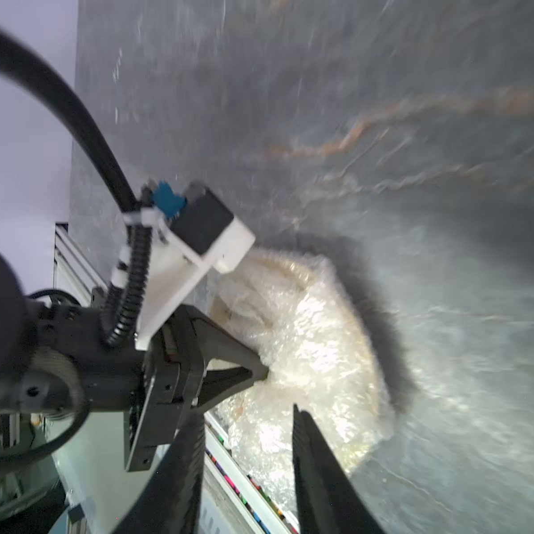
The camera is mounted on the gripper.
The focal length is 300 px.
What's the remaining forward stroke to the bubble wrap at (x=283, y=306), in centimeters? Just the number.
11.2
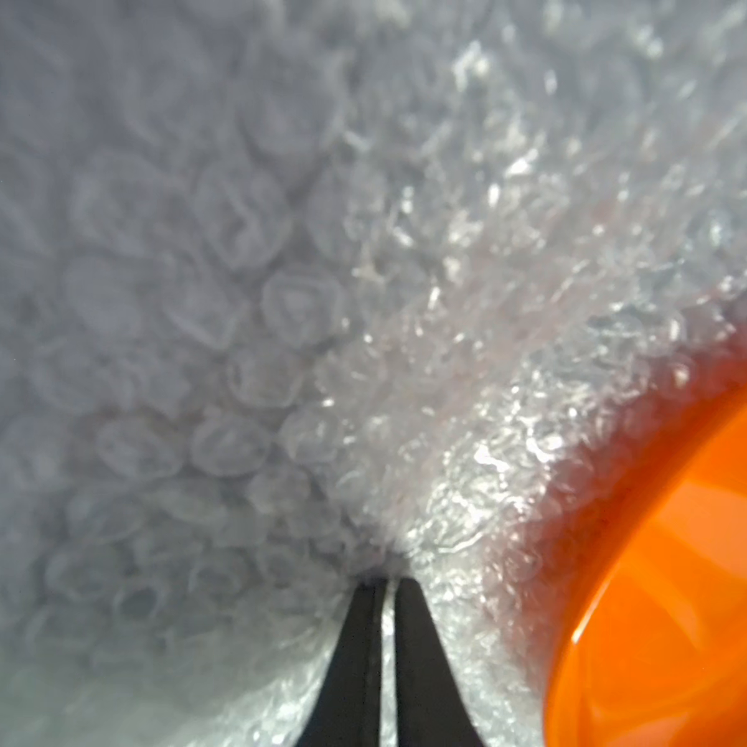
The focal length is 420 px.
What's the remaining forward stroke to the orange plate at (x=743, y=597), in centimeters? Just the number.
3.0
